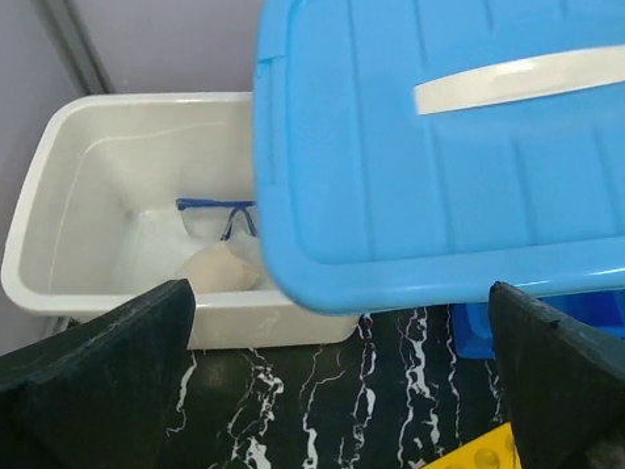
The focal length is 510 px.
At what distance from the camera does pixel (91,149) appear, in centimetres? 55 centimetres.
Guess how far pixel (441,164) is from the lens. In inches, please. 11 inches.
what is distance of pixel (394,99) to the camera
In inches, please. 12 inches.
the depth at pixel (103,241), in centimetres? 59 centimetres.
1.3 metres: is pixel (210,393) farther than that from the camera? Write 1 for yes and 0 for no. 0
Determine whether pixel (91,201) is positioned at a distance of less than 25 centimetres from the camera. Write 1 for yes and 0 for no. 0
